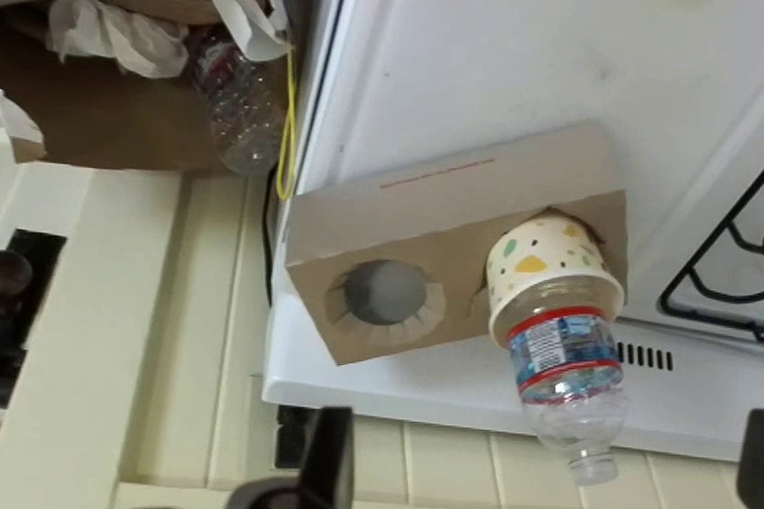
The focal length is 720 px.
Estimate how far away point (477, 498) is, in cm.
63.1
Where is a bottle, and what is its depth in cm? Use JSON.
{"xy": [230, 80], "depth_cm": 67.6}
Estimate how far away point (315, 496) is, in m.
0.117
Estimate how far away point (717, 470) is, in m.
0.730
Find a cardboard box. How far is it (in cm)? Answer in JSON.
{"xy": [423, 215], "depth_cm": 46.0}
